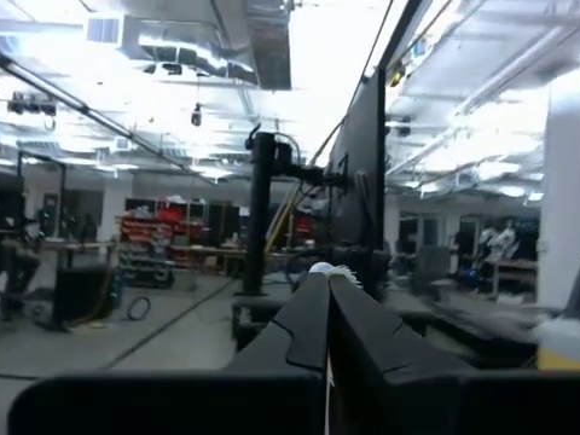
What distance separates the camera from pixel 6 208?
3.555 meters

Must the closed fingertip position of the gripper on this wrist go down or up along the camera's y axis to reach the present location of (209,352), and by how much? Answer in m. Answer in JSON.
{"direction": "down", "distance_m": 1.129}

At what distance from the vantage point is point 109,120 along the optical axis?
16.230ft

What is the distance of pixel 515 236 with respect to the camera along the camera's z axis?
459.5 cm

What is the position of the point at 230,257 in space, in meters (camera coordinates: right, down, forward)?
(-0.824, 0.556, 5.381)

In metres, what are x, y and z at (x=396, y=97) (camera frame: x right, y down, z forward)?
(1.157, -1.303, 4.245)

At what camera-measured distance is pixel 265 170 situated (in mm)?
934

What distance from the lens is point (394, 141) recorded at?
188.25 inches

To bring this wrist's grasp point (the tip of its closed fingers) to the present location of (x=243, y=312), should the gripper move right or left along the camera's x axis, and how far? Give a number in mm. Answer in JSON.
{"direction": "left", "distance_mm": 113}

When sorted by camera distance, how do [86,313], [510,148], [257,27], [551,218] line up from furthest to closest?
[510,148]
[86,313]
[551,218]
[257,27]

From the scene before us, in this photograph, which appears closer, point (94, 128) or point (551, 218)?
point (551, 218)

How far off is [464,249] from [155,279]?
12.922 feet

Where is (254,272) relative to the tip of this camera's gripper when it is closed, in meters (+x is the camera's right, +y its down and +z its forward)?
(-0.094, 0.109, 0.811)

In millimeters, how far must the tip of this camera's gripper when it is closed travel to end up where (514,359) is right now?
849

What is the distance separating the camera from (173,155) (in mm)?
5168

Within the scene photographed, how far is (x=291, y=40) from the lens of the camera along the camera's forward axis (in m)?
3.350

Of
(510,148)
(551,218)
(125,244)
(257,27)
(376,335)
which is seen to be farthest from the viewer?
(125,244)

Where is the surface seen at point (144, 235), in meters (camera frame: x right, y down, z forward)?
(-1.913, 0.230, 5.125)

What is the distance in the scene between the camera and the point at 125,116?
16.393 ft

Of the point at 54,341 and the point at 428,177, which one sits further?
the point at 428,177

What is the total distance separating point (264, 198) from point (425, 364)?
2.900ft

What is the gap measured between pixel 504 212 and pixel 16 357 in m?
5.084

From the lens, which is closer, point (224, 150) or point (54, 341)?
point (54, 341)

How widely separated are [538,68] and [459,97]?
806mm

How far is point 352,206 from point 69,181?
15.943ft

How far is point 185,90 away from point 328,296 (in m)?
5.092

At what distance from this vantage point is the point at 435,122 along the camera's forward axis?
15.371 feet
